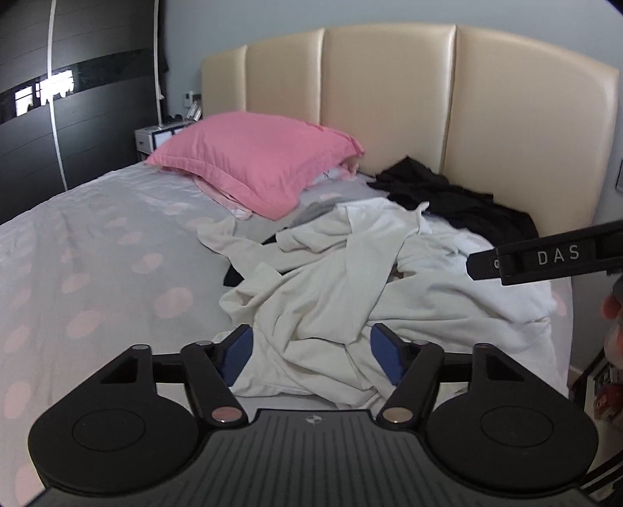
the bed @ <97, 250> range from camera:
567 mm.
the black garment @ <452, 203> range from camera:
665 mm.
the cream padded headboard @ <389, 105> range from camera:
784 mm.
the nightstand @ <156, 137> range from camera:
1390 mm.
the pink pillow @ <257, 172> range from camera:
747 mm.
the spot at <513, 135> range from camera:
574 mm.
